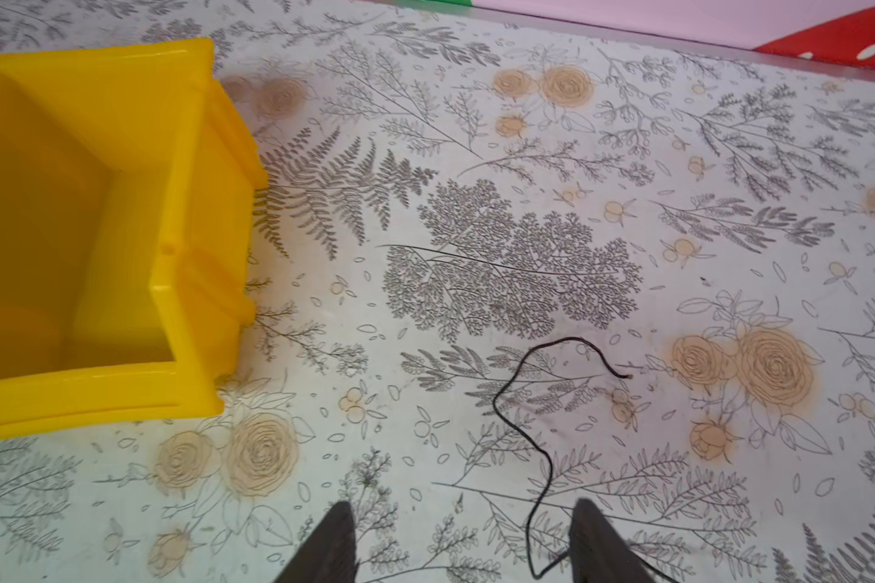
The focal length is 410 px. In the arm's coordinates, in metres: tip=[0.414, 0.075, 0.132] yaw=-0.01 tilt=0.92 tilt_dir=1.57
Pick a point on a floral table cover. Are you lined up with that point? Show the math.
Floral table cover: at (524, 186)
Spot straight below the gripper: (461, 516)
Gap right in the image ~ 0.043 m
Gap up in the image ~ 0.183 m
Image right, in the arm's axes = (cos(yaw), sin(yaw)) = (cos(-0.01), sin(-0.01)) = (1.000, -0.010)
Image up, in the arm's axes = (-sin(yaw), cos(yaw)) = (0.010, 1.000)
Move = gap right * image right + gap up * image up = 0.043 * (1.000, -0.010) + 0.183 * (0.010, 1.000) = (0.045, 0.183) m
Target = tip + move = (0.414, 0.075) + (0.045, 0.183) = (0.459, 0.258) m
Length of the move = sqrt(0.045**2 + 0.183**2) = 0.188 m
Lined up (within 0.02 m)? 0.188 >= 0.02, so no
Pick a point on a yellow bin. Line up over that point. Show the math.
Yellow bin: at (68, 308)
Spot straight below the gripper: (461, 516)
Gap right in the image ~ -0.229 m
Gap up in the image ~ 0.103 m
Image right, in the arm's axes = (cos(yaw), sin(yaw)) = (cos(-0.01), sin(-0.01)) = (1.000, -0.010)
Image up, in the arm's axes = (-sin(yaw), cos(yaw)) = (0.010, 1.000)
Move = gap right * image right + gap up * image up = -0.229 * (1.000, -0.010) + 0.103 * (0.010, 1.000) = (-0.228, 0.105) m
Target = tip + move = (0.414, 0.075) + (-0.228, 0.105) = (0.186, 0.180) m
Length of the move = sqrt((-0.228)**2 + 0.105**2) = 0.251 m
Lined up to begin with (within 0.02 m)? 0.251 >= 0.02, so no
